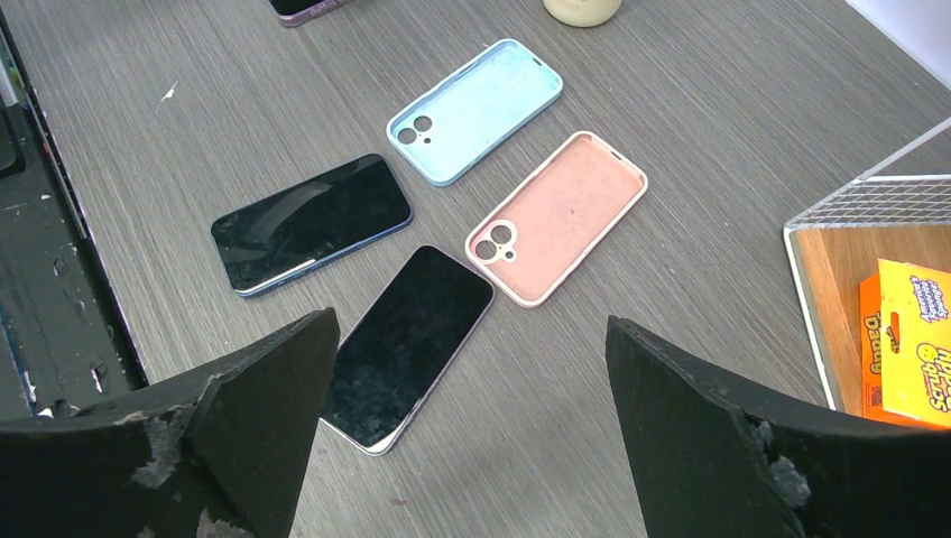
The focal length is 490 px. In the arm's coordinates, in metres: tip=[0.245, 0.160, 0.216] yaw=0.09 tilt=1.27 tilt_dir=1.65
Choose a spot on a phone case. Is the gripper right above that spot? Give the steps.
Phone case: pixel (456, 122)
Where the gripper would land: (465, 404)
Offset right in the picture ≈ -0.009 m
Offset up in the picture ≈ 0.231 m
Picture right, in the arm's axes = (cos(yaw), sin(yaw)) = (cos(0.09), sin(0.09)) = (0.996, 0.090)
Picture up, in the arm's axes = (-sin(yaw), cos(yaw)) = (-0.090, 0.996)
Move = offset right · picture right + offset up · picture up = -0.009 · (0.996, 0.090) + 0.231 · (-0.090, 0.996) = (-0.030, 0.229) m
Goal = tip + move = (0.245, 0.160) + (-0.030, 0.229) = (0.215, 0.389) m
Length of the move = √((-0.030)² + 0.229²) = 0.231 m
Lined up (within 0.02 m)? 0.231 ≥ 0.02, so no
